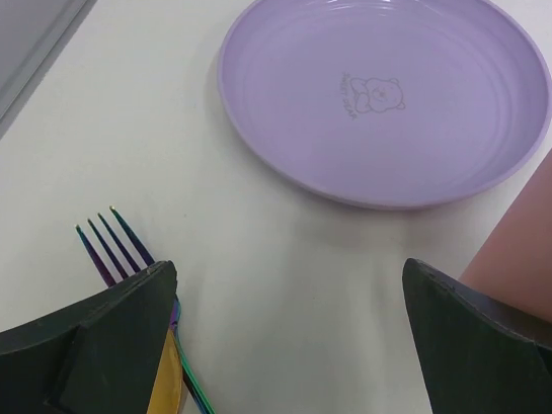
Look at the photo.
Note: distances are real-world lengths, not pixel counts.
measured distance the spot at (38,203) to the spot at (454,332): 228 mm
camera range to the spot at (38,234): 221 mm
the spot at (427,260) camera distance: 205 mm
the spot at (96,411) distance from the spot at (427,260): 168 mm
